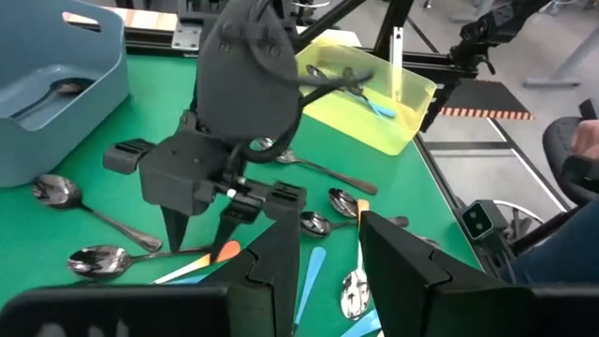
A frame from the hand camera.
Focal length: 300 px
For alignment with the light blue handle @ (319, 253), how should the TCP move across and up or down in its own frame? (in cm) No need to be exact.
Aligning the claw with the light blue handle @ (319, 253) in gripper coordinates takes 1 centimetre right and 17 centimetres down.

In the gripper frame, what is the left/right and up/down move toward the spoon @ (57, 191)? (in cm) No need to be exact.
The alignment correction needed for the spoon @ (57, 191) in gripper coordinates is 30 centimetres left and 9 centimetres down.

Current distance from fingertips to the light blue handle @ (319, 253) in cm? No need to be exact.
The light blue handle @ (319, 253) is located 28 centimetres from the end effector's fingertips.

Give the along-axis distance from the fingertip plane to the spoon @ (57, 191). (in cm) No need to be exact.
The axial distance from the jaws to the spoon @ (57, 191) is 22 centimetres.

